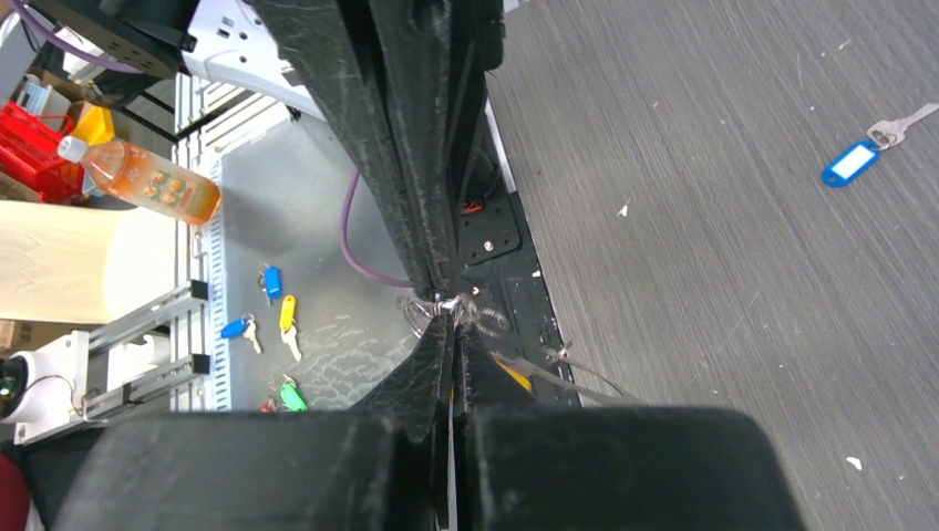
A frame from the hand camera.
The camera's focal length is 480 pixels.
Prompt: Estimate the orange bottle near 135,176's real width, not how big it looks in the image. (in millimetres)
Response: about 77 millimetres

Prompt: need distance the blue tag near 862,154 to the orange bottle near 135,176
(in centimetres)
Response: about 82.7 centimetres

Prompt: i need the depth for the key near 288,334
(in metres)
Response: about 0.634 metres

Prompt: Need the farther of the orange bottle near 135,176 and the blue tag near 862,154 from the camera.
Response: the orange bottle

